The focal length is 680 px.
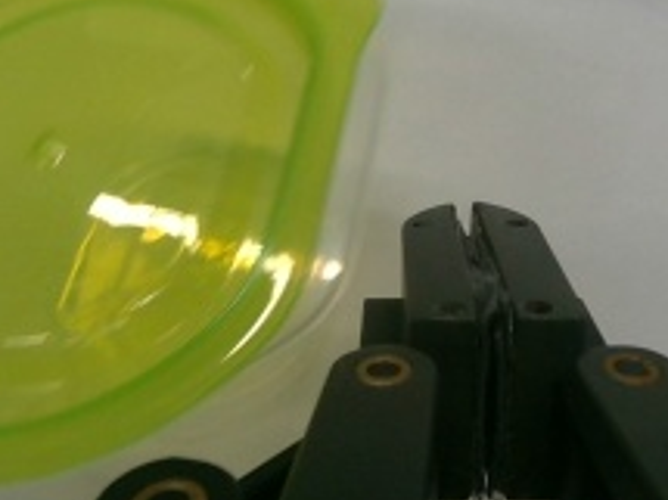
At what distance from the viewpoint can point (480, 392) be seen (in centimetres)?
7.9

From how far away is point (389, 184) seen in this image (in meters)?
0.167

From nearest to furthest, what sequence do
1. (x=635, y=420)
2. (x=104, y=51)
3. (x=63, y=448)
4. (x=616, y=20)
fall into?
(x=635, y=420) → (x=63, y=448) → (x=616, y=20) → (x=104, y=51)

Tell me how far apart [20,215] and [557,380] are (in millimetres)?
153

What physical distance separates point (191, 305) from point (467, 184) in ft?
0.231

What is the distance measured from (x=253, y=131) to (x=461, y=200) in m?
0.056

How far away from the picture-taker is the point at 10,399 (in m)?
0.159

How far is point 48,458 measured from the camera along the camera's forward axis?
14.8cm

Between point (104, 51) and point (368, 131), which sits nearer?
point (368, 131)

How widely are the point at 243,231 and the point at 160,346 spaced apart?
3.3 centimetres

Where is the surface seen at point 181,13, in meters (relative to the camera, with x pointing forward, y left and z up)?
(0.193, 0.042, 0.067)

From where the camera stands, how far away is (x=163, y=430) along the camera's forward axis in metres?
0.153

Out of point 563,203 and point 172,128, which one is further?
point 172,128

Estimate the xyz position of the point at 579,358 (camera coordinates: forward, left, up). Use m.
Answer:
(0.072, -0.027, -0.012)

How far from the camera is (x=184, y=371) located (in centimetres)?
14.5

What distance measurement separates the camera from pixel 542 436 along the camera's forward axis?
0.249ft

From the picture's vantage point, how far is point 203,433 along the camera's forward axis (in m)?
0.150

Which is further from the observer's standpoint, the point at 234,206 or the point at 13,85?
the point at 13,85

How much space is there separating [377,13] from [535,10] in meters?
0.044

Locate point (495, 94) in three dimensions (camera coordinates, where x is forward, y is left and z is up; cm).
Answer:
(16.9, -4.2, 4.0)

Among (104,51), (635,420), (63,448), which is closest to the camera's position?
(635,420)

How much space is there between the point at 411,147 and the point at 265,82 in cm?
4.3

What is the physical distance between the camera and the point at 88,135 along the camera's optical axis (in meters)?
0.187
